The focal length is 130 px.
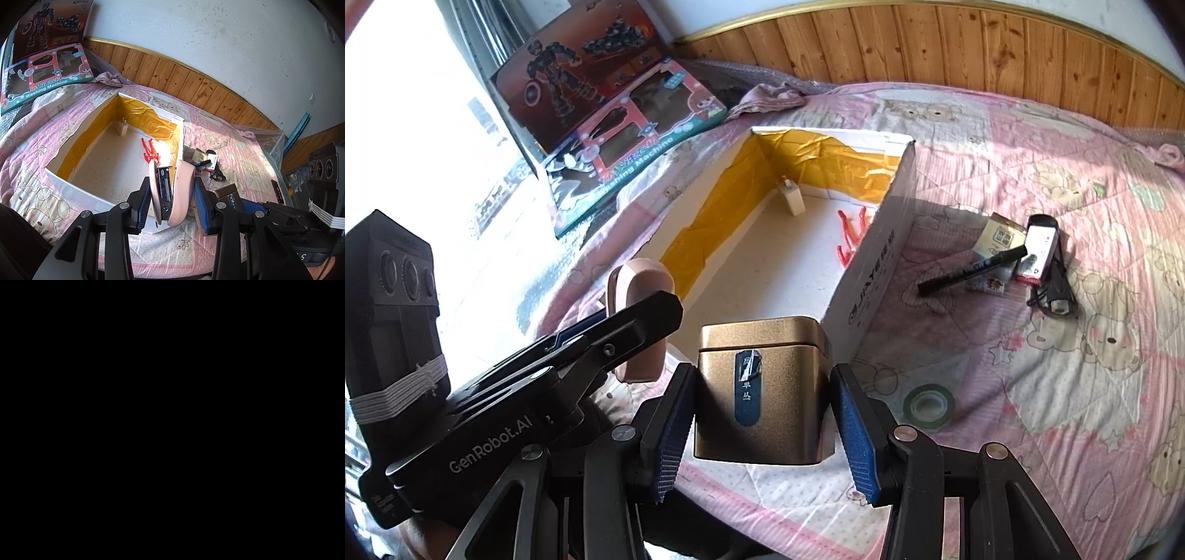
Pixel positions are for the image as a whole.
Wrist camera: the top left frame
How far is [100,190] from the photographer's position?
263 millimetres

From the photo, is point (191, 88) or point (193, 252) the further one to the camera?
point (191, 88)

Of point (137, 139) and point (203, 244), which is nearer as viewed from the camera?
point (203, 244)

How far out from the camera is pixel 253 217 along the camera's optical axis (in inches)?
2.45

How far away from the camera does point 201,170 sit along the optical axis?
1.461ft

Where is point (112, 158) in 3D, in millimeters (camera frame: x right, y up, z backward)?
(-164, -35, -338)

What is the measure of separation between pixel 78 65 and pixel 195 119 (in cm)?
69.0

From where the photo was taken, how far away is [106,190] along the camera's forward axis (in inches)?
10.68

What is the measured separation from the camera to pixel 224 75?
0.663 m

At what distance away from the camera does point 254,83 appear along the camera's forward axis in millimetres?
671

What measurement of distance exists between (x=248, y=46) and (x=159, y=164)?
0.805 m

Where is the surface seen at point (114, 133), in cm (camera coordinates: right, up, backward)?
(-18.9, 4.2, -40.3)

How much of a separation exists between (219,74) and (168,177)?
76.6 cm

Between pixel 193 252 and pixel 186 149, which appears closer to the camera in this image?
pixel 193 252

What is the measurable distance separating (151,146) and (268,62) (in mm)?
874

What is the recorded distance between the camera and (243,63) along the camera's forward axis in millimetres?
594

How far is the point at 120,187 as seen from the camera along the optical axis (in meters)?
0.296
